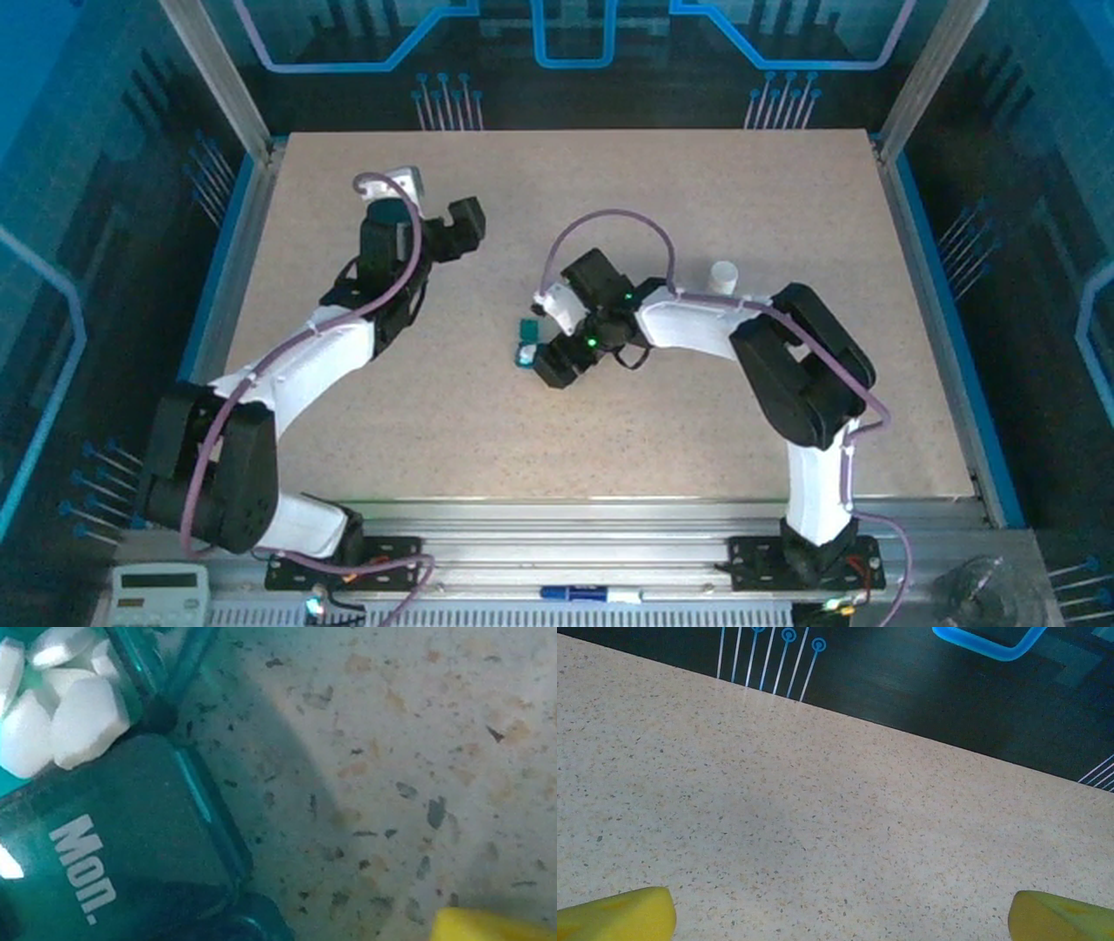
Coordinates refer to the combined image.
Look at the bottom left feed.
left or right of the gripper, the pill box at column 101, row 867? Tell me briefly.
The pill box at column 101, row 867? left.
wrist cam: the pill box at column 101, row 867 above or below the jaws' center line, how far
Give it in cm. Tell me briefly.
Nudge it 1.6cm up.
